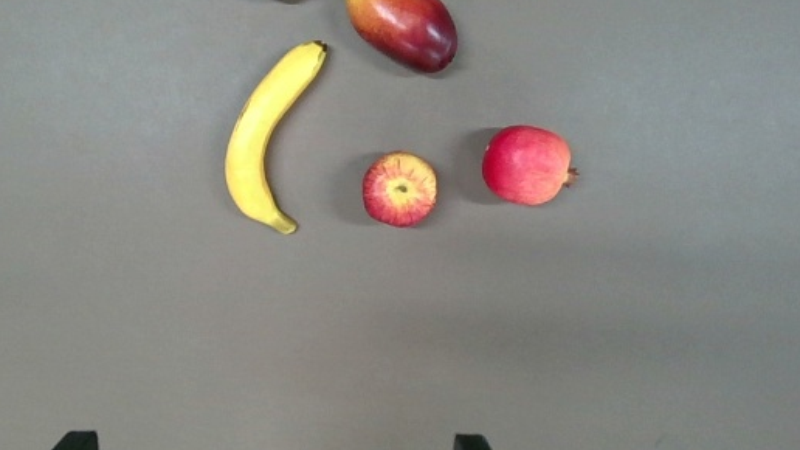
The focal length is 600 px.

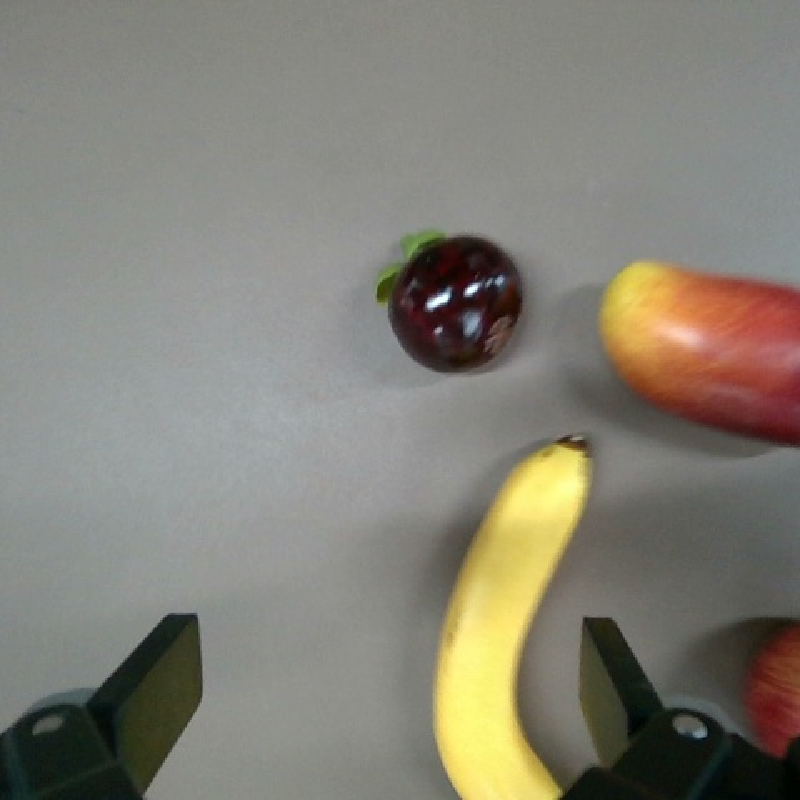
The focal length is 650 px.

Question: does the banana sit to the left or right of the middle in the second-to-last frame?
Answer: Left

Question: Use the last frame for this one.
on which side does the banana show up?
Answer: Right

